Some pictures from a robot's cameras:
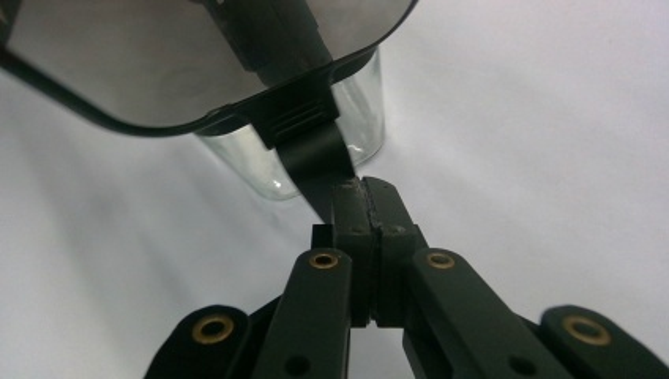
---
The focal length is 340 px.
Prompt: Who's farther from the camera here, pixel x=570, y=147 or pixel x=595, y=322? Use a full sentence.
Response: In terms of distance to the camera, between pixel x=570, y=147 and pixel x=595, y=322 the larger belongs to pixel x=570, y=147.

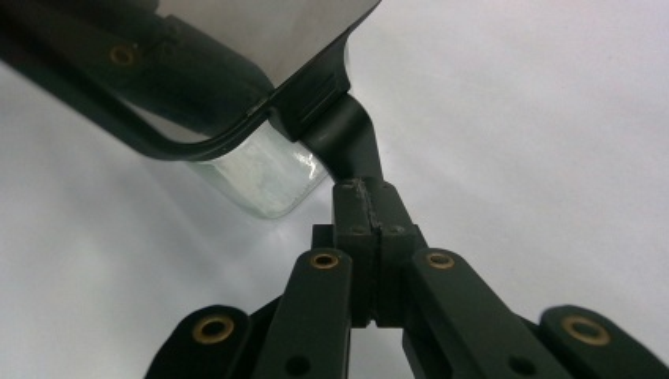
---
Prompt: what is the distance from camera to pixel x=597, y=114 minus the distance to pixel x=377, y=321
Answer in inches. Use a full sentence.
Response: Seen from the camera, pixel x=597, y=114 lies further off than pixel x=377, y=321 by about 3 in.

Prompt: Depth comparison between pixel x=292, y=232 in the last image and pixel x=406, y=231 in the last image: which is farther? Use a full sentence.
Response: Of pixel x=292, y=232 in the last image and pixel x=406, y=231 in the last image, the camera is farther from pixel x=292, y=232 in the last image.

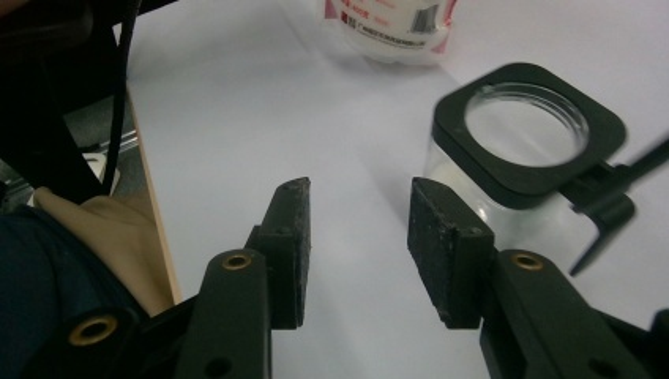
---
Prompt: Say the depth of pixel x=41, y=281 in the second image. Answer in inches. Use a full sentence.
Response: From where the picture was taken, pixel x=41, y=281 in the second image is about 7 in away.

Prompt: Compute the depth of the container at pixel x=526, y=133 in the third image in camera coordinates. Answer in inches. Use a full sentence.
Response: By my estimate, the container at pixel x=526, y=133 in the third image is 10 in from the camera.

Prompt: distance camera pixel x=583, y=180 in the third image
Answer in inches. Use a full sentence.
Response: From where the picture was taken, pixel x=583, y=180 in the third image is about 6 in away.

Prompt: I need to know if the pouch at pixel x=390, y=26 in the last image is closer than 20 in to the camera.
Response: Yep

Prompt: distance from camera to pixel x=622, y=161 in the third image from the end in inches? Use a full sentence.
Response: The depth of pixel x=622, y=161 in the third image from the end is 6 in.

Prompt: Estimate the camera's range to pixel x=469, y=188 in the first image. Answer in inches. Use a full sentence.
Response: Relative to the camera, pixel x=469, y=188 in the first image sits at a depth of 6 in.

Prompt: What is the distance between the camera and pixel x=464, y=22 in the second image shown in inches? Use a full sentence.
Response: The distance from the camera to pixel x=464, y=22 in the second image shown comes out to 8 in.

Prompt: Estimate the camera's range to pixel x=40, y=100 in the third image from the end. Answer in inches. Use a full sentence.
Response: By my estimate, pixel x=40, y=100 in the third image from the end is 9 in from the camera.

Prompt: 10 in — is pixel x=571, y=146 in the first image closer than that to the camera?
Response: Yep

